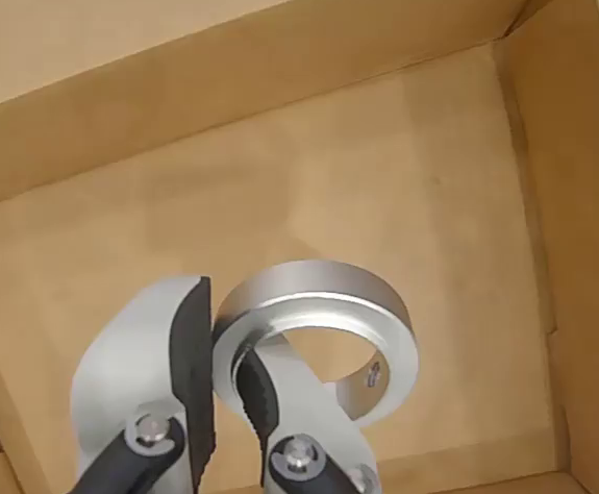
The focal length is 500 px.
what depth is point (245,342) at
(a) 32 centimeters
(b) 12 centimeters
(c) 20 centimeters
(b)
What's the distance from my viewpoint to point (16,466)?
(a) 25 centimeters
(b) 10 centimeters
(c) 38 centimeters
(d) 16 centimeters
(a)
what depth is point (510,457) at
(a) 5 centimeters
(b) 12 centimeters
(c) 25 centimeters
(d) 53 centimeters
(c)
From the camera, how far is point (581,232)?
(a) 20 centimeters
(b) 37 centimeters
(a)
